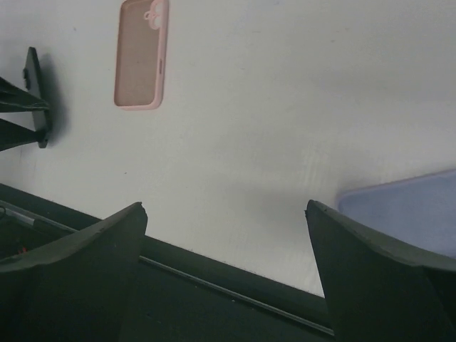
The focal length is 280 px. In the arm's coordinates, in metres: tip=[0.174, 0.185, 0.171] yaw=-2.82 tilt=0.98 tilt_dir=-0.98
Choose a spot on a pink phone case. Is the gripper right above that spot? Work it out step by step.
Pink phone case: pixel (143, 24)
Going straight down, the gripper lands at: (283, 197)
Gap right in the picture ~ -0.184 m
Gap up in the picture ~ 0.232 m
Picture right, in the arm's axes = (cos(yaw), sin(yaw)) = (cos(-2.82), sin(-2.82)) = (-0.949, -0.316)
Picture up, in the arm's axes = (-sin(yaw), cos(yaw)) = (0.316, -0.949)
Move = gap right * picture right + gap up * picture up = -0.184 * (-0.949, -0.316) + 0.232 * (0.316, -0.949) = (0.248, -0.162) m
New position = tip + move = (0.174, 0.185) + (0.248, -0.162) = (0.422, 0.023) m
Distance to move = sqrt(0.248**2 + (-0.162)**2) = 0.296 m
Lined up (within 0.02 m)? 0.296 >= 0.02, so no
